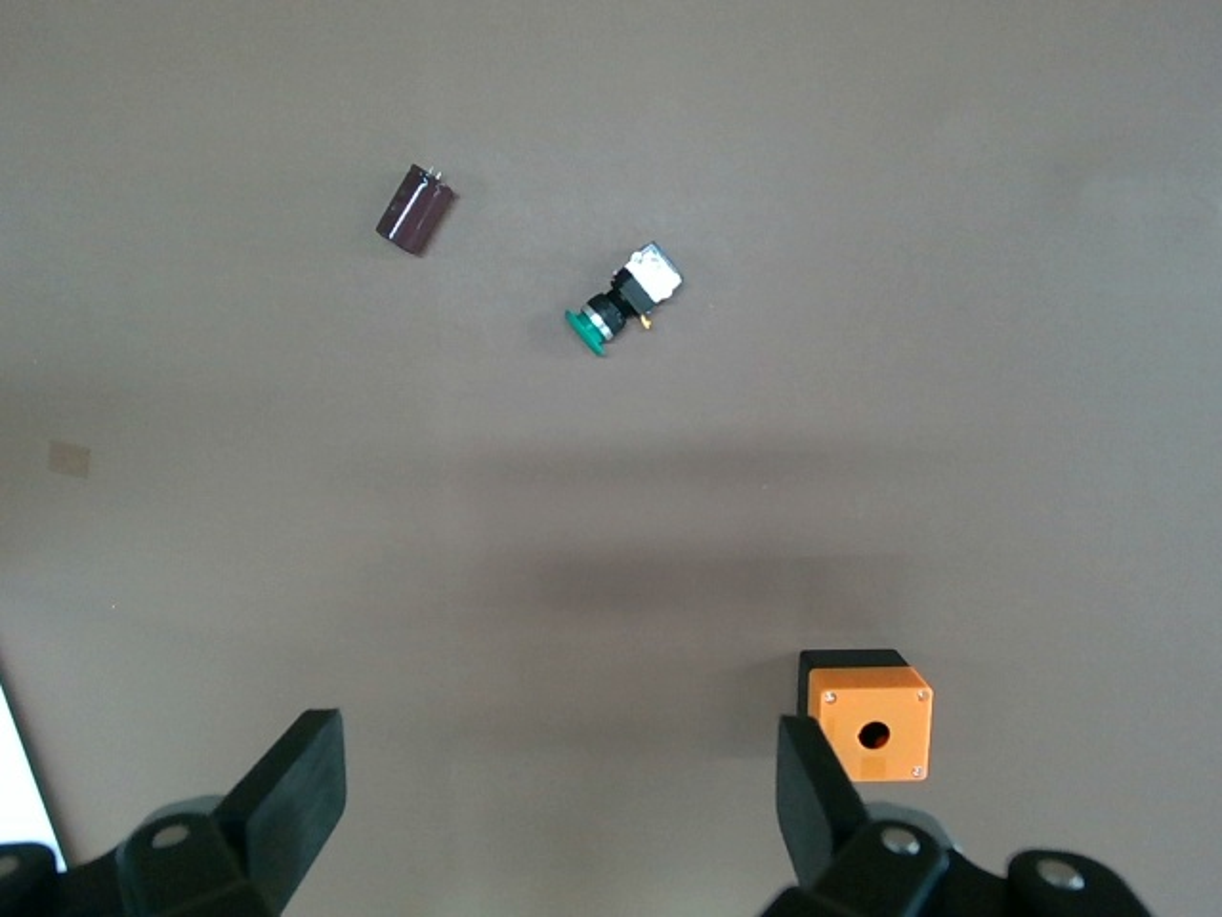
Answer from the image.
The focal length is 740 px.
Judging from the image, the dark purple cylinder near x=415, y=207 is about 5.3 cm long.
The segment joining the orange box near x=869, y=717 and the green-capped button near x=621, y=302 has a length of 32.9 cm.
